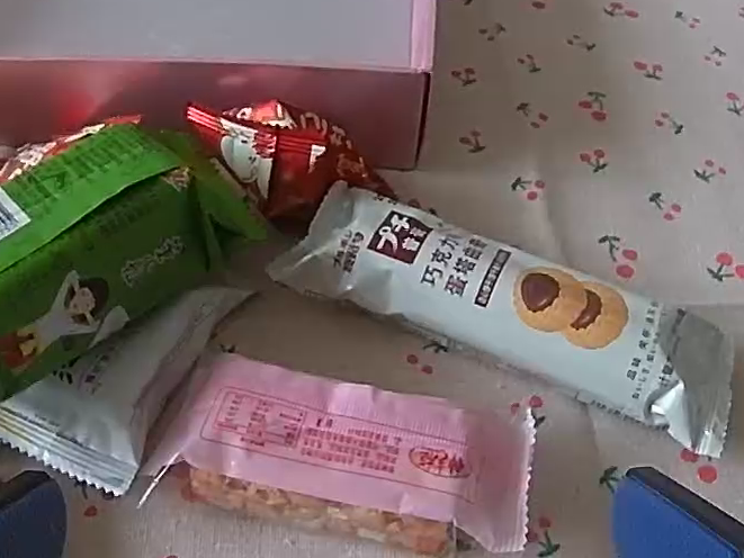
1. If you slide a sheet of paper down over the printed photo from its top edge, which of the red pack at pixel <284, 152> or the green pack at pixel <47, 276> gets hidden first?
the red pack
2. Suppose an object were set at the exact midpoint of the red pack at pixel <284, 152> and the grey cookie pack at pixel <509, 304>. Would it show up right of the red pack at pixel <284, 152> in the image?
yes
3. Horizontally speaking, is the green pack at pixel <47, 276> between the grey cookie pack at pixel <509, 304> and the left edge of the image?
yes
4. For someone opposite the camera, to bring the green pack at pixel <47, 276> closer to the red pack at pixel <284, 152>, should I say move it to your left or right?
left
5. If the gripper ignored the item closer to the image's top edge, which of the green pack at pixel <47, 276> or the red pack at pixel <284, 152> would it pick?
the green pack
